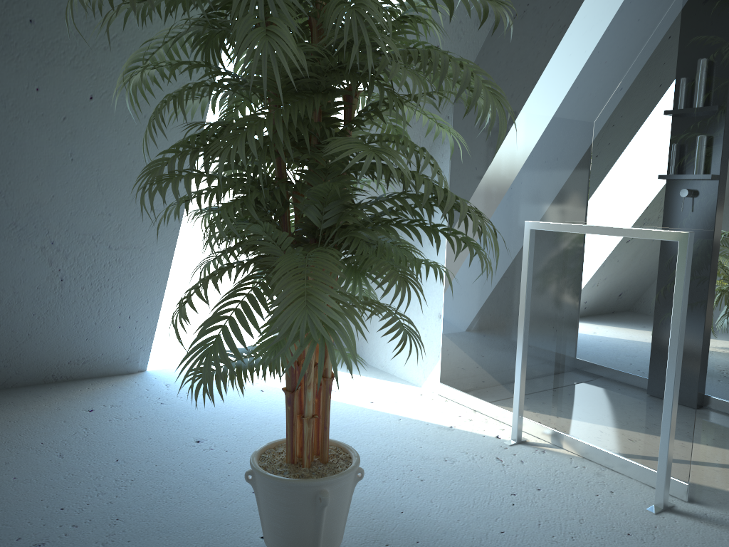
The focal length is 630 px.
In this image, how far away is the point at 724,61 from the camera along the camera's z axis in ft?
6.11

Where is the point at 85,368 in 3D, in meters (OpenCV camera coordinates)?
(-1.34, 0.46, 3.04)

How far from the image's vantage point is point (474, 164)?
275 cm

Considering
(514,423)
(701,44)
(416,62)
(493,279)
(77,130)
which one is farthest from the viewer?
(493,279)

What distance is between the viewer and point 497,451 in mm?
2364

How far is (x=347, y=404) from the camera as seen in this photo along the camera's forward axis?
2834 millimetres

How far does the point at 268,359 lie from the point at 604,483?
137 centimetres

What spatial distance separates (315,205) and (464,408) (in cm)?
168

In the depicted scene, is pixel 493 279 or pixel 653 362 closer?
pixel 653 362

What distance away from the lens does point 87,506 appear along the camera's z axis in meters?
1.86

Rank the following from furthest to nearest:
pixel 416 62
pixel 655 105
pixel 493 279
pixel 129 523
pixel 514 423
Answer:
pixel 493 279 → pixel 514 423 → pixel 655 105 → pixel 129 523 → pixel 416 62

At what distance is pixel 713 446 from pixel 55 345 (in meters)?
2.82

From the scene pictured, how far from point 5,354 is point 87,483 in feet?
3.49

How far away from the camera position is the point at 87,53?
2.01m

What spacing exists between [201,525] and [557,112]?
1.87m

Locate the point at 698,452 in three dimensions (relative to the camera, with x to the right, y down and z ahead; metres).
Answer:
(1.28, 0.69, 2.43)

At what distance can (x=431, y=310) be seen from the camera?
3039 millimetres

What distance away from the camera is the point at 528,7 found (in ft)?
8.09

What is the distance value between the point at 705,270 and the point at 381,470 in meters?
1.22

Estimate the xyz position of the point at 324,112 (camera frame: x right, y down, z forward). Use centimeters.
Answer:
(-9, -38, 150)

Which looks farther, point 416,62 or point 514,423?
point 514,423

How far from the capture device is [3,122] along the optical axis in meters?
2.05

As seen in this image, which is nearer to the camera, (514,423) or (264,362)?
(264,362)
